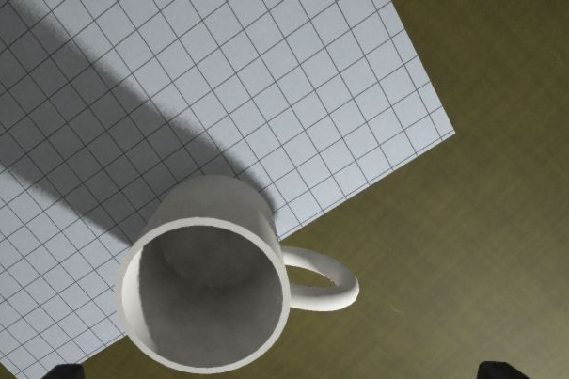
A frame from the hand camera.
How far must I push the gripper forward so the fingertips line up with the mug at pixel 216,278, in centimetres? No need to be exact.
Around 12 centimetres

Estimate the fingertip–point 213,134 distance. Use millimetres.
Around 137 millimetres

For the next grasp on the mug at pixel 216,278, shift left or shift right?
Left

